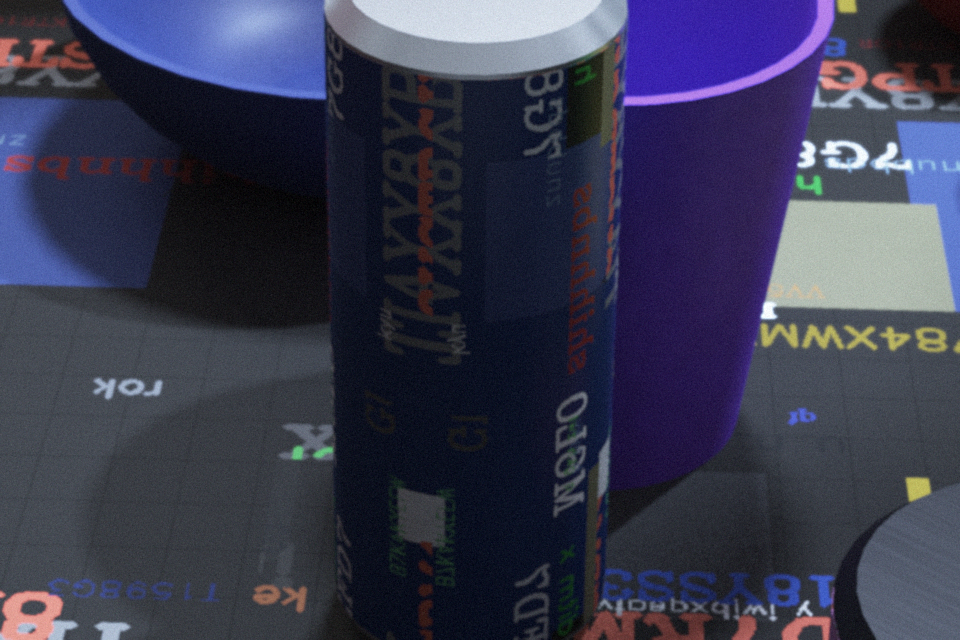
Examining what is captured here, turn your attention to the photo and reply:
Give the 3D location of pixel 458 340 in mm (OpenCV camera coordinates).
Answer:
(-4, 4, 520)

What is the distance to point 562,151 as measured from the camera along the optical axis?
50.5 centimetres

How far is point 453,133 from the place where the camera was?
0.498 meters

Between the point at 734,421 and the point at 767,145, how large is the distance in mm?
79

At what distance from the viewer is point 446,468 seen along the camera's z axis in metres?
0.535

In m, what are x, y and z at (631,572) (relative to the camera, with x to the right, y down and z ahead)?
(0.030, 0.051, 0.591)

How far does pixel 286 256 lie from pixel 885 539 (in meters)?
0.201

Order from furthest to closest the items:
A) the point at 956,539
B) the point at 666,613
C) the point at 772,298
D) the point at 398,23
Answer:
the point at 772,298, the point at 666,613, the point at 956,539, the point at 398,23

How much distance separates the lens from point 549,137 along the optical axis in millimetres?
502

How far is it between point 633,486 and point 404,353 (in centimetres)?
10.5

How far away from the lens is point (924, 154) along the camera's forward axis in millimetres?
739

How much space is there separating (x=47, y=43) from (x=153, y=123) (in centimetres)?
10.4

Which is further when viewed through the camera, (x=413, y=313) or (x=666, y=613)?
(x=666, y=613)

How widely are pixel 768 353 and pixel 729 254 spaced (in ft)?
0.261

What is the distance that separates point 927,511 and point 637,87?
0.440 ft

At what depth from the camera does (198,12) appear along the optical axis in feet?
2.510

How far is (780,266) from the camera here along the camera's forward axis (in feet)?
2.270

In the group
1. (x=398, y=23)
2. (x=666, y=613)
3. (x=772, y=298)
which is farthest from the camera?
(x=772, y=298)

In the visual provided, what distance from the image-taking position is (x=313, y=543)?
0.598 metres

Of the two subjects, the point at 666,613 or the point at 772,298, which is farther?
the point at 772,298

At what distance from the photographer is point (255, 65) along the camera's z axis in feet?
2.509

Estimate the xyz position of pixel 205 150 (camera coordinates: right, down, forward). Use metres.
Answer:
(-0.064, -0.040, 0.687)

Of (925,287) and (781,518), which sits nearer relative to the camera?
(781,518)
